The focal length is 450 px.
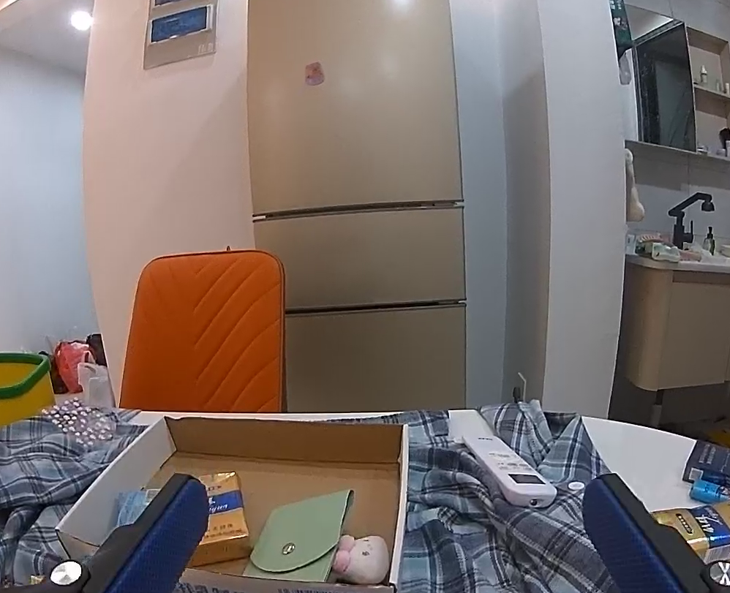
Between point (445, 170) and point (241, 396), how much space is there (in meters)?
0.709

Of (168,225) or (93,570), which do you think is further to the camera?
(168,225)

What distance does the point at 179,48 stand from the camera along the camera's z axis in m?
1.485

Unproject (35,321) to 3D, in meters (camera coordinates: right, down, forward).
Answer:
(-2.368, 0.100, 2.584)

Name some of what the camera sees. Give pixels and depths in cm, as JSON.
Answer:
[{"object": "remote", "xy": [498, 458], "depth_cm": 34.0}, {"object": "small pink toy", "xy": [361, 556], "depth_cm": 23.8}, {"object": "plaid shirt", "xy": [515, 591], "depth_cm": 21.5}, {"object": "bare table", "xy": [638, 438], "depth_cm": 38.5}]

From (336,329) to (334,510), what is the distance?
2.807 ft

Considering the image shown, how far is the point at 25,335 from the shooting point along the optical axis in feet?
8.134

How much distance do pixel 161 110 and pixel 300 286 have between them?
41.49 inches

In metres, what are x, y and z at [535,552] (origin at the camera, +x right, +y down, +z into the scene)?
(0.105, 0.157, 0.230)

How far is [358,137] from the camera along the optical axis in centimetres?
104.3

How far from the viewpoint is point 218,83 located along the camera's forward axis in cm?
151.2

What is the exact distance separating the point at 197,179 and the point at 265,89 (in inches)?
26.61

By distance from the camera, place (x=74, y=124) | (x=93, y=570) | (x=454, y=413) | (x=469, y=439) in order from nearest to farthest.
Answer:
(x=93, y=570) < (x=469, y=439) < (x=454, y=413) < (x=74, y=124)

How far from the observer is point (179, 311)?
28.83 inches

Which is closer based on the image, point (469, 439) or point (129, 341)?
point (469, 439)

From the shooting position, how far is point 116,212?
1624 millimetres

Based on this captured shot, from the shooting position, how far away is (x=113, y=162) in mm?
1585

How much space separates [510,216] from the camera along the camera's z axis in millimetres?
1517
